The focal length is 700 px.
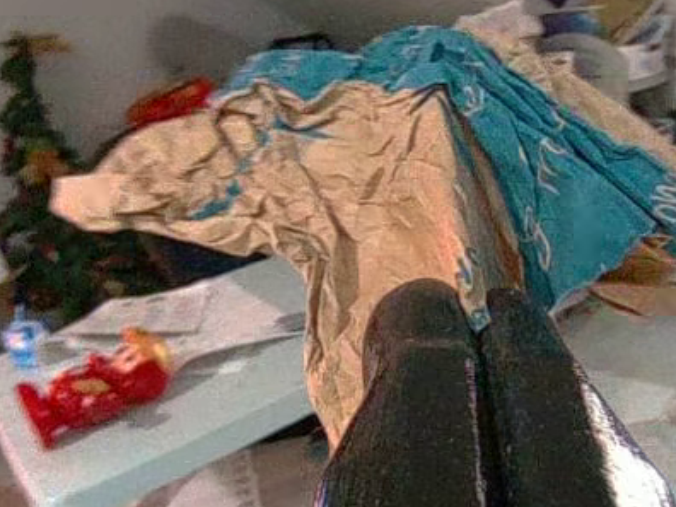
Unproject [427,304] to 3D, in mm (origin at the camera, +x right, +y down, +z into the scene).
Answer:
(11, 6, 86)

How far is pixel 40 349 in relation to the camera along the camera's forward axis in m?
1.118

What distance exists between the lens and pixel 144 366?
948 millimetres

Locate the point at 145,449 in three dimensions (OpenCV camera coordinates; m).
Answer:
(-0.234, 0.241, 0.879)

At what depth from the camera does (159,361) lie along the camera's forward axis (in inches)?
37.85

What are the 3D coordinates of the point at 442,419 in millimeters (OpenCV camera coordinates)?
(10, 15, 64)

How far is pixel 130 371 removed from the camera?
94.0 cm

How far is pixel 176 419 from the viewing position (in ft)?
3.027

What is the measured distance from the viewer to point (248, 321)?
1146mm

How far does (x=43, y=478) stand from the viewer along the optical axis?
2.852 ft

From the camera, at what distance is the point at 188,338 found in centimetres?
111.8

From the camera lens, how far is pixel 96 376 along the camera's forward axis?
0.935 metres
